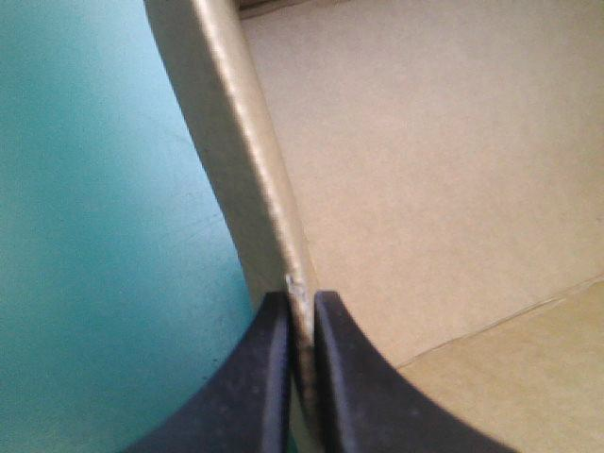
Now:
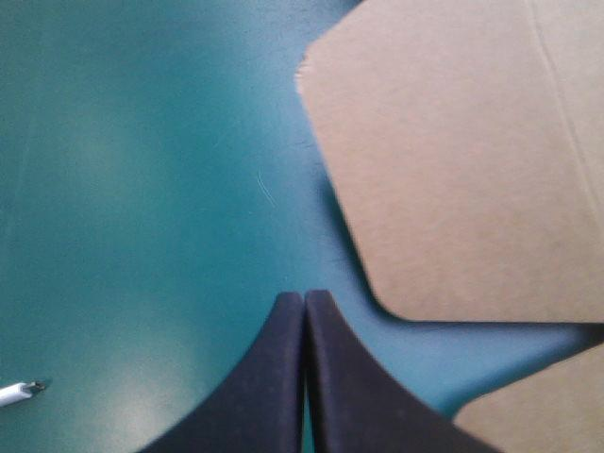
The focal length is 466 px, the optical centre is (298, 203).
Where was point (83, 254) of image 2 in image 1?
out of view
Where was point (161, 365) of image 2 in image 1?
out of view
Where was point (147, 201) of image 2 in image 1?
out of view
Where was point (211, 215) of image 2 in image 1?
out of view
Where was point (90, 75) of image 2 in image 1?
out of view
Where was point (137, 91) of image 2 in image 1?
out of view
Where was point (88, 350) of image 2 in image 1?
out of view
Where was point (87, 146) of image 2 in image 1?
out of view
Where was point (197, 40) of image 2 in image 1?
out of view
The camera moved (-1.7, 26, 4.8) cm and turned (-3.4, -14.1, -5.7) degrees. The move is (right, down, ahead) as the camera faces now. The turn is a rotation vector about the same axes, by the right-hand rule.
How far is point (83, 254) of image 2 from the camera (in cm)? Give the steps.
Match in image 1: out of view, so can't triangulate
Depth ≈ 25.5 cm
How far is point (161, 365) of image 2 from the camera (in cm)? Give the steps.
Match in image 1: out of view, so can't triangulate
Depth ≈ 23.3 cm
